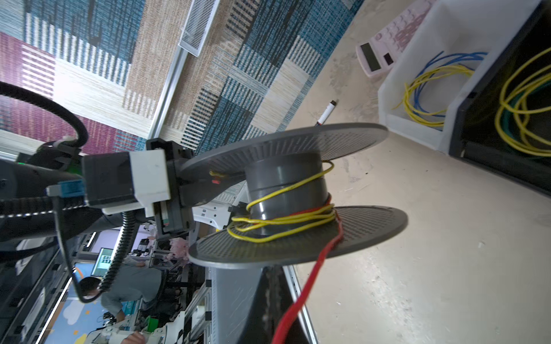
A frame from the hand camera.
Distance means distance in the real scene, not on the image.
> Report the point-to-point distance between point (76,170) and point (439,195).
~483 millimetres.
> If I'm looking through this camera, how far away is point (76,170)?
~235 millimetres.
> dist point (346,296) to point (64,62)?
~869 millimetres.
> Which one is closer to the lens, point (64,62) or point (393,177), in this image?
Point (393,177).
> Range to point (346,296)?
~350 millimetres.
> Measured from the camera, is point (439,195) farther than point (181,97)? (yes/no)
No.
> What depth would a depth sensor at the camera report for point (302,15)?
~598 millimetres.
